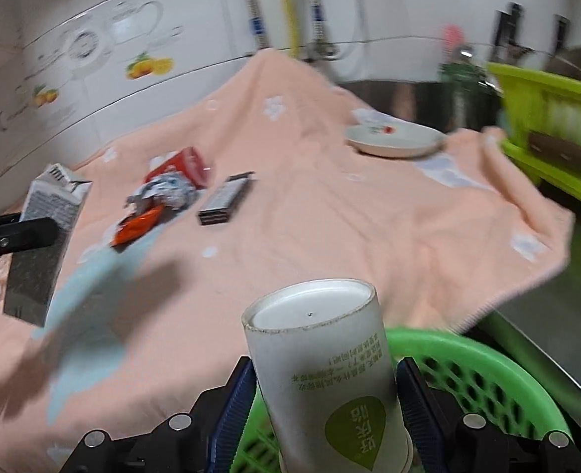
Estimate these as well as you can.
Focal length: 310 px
the point at (558, 334) camera range: 0.158 m
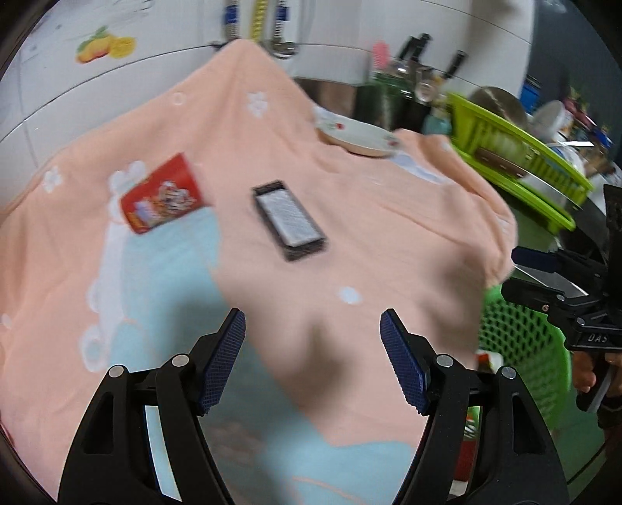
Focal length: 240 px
the point at (304, 410) camera range: 0.155 m
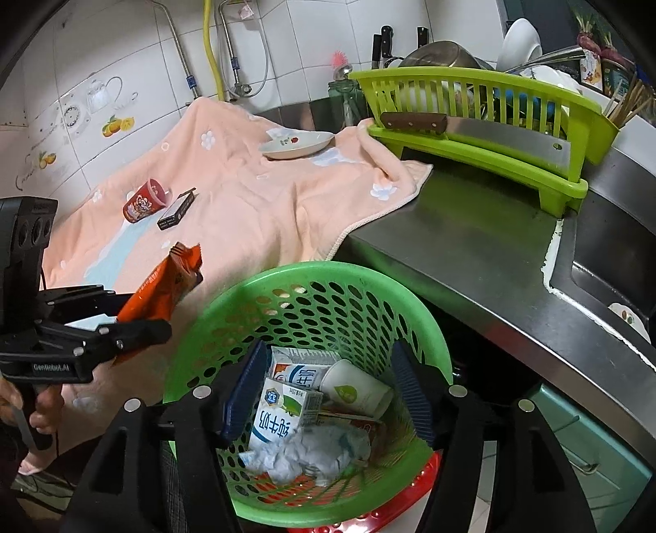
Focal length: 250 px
the point at (417, 247) camera range: 0.239 m
